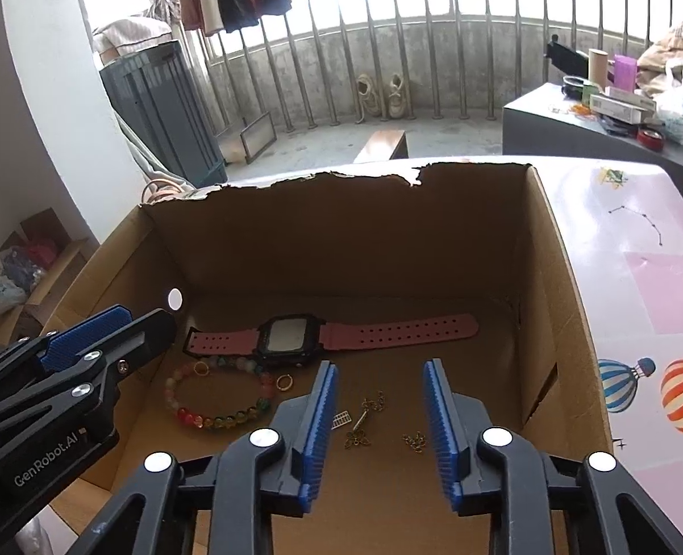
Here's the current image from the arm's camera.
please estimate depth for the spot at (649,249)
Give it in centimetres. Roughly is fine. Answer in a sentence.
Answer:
The z-distance from the camera to the spot at (649,249) is 23 cm.
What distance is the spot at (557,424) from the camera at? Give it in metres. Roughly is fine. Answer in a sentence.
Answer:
The z-distance from the camera to the spot at (557,424) is 0.10 m.
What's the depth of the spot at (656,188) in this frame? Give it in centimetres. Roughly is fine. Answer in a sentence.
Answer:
From the lens, the spot at (656,188) is about 29 cm away.
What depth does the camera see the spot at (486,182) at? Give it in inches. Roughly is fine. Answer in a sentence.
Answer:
The distance from the camera to the spot at (486,182) is 7 in.
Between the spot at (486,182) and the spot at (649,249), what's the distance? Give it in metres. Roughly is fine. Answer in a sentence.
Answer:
The real-world distance between the spot at (486,182) and the spot at (649,249) is approximately 0.21 m.
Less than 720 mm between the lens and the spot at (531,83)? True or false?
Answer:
false
